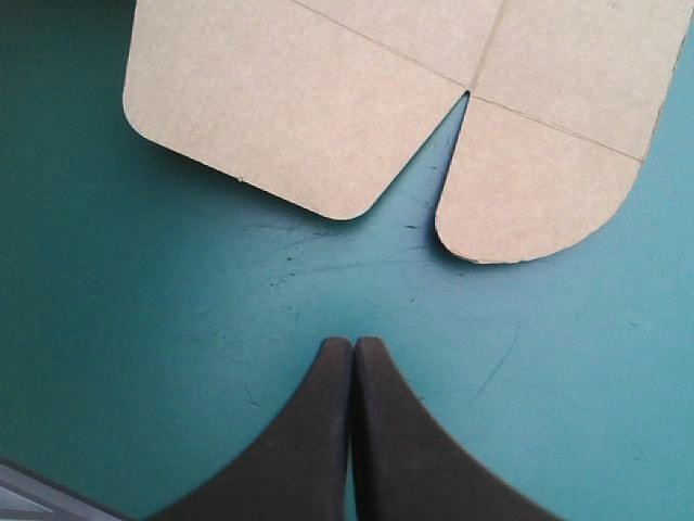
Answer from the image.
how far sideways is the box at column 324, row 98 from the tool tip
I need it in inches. It's 0.5 inches to the left.
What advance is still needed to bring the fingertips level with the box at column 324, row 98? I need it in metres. Something like 0.184 metres.
